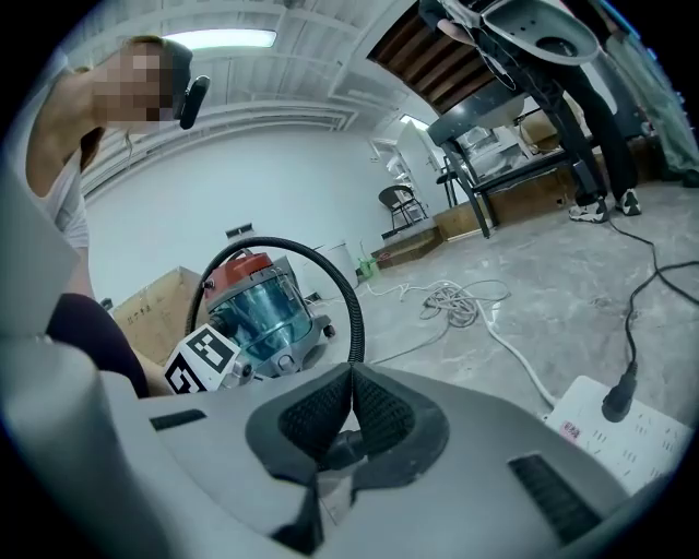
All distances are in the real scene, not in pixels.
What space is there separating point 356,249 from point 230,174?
189.3 centimetres

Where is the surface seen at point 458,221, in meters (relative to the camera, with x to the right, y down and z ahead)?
(1.040, -0.596, 1.410)

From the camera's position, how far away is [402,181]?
354.3 cm

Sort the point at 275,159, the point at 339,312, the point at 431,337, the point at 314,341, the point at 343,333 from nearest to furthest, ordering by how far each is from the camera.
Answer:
the point at 431,337
the point at 314,341
the point at 343,333
the point at 339,312
the point at 275,159

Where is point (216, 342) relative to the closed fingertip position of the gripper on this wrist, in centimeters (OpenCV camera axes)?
(-16.8, 2.5, 6.5)

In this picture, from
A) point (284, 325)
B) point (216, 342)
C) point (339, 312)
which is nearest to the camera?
point (216, 342)

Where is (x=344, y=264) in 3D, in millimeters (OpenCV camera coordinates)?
(-66, -147, 1427)

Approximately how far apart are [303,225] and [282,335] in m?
1.709

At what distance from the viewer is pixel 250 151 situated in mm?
1649

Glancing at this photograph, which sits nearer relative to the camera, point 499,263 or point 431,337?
point 431,337

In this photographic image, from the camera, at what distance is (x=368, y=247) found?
7.773 ft

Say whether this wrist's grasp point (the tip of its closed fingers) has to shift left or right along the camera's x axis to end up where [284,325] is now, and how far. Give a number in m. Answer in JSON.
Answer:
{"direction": "left", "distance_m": 0.205}

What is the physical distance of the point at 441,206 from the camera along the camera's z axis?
9.750ft

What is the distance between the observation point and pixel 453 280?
622 mm

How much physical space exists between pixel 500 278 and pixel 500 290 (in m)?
0.086

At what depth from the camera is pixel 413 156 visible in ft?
9.618

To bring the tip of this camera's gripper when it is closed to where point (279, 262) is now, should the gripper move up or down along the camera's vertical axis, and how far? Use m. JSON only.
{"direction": "up", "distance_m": 0.143}

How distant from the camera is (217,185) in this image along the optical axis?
144.3 centimetres

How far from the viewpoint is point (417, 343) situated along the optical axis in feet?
1.249

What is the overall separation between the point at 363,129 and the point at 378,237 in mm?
2457

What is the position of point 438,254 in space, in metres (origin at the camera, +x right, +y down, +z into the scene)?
(0.670, -0.208, 1.192)

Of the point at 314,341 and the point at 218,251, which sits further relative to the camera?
the point at 218,251

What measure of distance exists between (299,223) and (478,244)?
5.963ft

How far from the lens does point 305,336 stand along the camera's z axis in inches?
20.60

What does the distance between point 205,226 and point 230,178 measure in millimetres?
672

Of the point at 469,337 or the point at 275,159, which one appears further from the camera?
the point at 275,159

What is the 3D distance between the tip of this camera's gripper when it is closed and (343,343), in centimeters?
50.5
